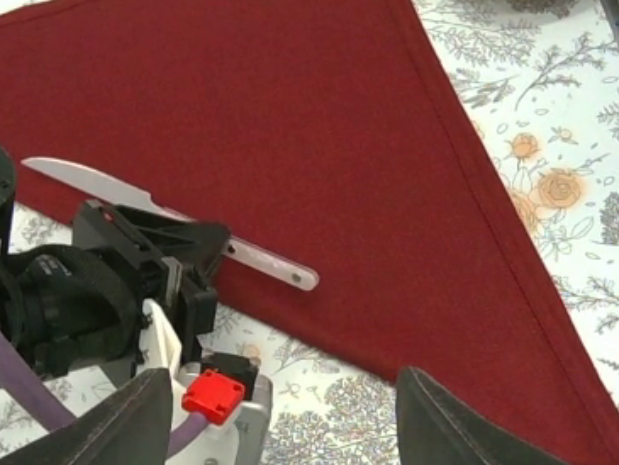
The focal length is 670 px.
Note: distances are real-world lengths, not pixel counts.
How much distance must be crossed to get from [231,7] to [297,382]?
0.303 meters

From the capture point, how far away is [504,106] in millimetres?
485

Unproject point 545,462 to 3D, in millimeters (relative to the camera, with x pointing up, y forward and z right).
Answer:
(-32, 91, 33)

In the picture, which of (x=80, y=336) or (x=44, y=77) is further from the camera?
(x=44, y=77)

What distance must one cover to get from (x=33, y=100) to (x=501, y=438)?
496 millimetres

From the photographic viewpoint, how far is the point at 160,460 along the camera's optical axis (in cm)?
13.5

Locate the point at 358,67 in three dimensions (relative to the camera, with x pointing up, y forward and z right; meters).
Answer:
(0.120, 0.505, 0.036)

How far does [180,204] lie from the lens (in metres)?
0.464

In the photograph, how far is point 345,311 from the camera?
0.423m

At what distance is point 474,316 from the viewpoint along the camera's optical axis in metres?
0.417

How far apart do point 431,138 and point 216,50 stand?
17.8cm

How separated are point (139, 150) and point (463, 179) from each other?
0.229 m

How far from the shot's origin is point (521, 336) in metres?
0.409

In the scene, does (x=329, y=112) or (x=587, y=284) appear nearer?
(x=587, y=284)

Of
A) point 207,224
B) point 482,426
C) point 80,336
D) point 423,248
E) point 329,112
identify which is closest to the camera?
point 482,426

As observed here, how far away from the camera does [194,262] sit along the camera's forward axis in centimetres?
34.9

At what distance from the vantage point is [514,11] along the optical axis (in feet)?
1.706

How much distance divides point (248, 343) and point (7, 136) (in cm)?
24.8

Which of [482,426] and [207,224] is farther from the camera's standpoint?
[207,224]

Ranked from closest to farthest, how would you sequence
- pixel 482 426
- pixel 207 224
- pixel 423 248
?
pixel 482 426 < pixel 207 224 < pixel 423 248

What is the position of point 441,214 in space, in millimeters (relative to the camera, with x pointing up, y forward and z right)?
(11, 449, 88)

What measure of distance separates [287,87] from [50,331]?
0.284m

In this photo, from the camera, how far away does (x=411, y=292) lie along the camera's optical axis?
42.7 cm
